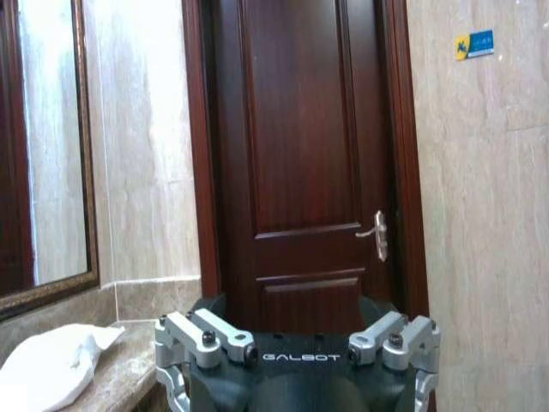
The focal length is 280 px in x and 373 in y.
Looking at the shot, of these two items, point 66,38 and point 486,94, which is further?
point 66,38

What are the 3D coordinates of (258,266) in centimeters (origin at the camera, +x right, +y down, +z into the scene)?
(-7.8, 18.3, 117.6)

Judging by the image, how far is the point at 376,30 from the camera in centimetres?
109.0

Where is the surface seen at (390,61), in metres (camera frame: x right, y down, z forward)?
(0.415, -0.402, 1.010)

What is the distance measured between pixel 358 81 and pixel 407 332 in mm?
1087

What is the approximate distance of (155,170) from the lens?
3.742ft

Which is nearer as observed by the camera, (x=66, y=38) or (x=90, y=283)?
(x=90, y=283)

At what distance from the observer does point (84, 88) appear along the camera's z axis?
105.2cm

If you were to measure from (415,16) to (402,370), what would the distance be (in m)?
1.12

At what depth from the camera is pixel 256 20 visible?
1174 mm

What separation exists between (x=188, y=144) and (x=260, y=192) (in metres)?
0.33

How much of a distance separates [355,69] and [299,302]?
74.5cm

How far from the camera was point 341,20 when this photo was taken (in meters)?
1.12

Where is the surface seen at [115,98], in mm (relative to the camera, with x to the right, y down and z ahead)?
(-683, -349, 1173)

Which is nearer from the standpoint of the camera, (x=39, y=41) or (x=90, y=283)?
(x=90, y=283)

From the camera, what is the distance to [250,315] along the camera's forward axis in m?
1.18

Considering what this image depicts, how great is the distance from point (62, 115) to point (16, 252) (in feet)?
1.58

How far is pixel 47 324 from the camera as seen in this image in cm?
85.1

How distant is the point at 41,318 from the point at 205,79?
80.3 centimetres

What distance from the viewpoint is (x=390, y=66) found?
101.3 centimetres

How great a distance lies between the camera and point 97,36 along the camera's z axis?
119.0 cm
